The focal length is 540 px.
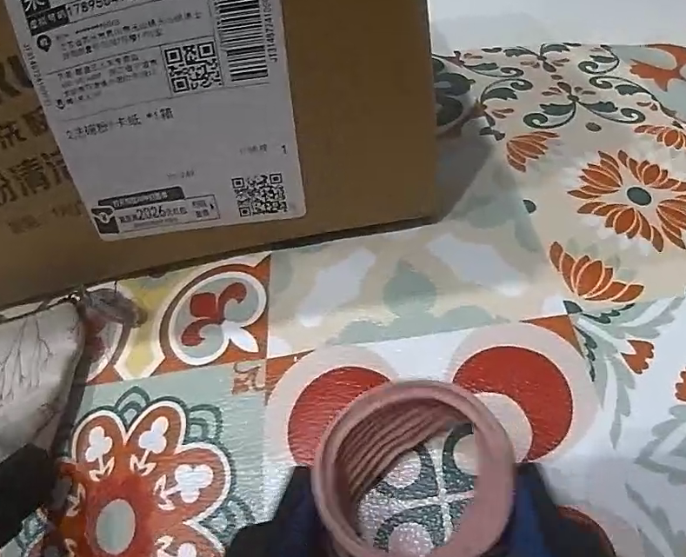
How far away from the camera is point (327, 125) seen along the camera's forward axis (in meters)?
0.149

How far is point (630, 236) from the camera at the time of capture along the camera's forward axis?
163mm

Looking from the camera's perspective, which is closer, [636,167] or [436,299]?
[436,299]

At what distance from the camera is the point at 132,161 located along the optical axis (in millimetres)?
151

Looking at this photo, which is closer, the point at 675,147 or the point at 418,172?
the point at 418,172

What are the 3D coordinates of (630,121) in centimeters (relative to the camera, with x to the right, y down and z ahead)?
(12.5, -7.4, 20.8)

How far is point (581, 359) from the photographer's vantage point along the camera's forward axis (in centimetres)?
13.6

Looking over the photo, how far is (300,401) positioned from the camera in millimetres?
145

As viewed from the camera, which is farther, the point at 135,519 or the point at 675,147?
the point at 675,147

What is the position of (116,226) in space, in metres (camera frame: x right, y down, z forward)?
(-0.077, -0.019, 0.170)

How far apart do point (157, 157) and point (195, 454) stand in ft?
0.282

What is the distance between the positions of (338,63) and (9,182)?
11.2cm

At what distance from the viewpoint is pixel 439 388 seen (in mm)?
120

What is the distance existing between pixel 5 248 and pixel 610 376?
0.680 feet

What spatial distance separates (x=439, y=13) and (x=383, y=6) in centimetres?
22.8

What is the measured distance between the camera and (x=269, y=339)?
0.161 meters

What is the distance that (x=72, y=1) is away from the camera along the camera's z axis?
0.111 m
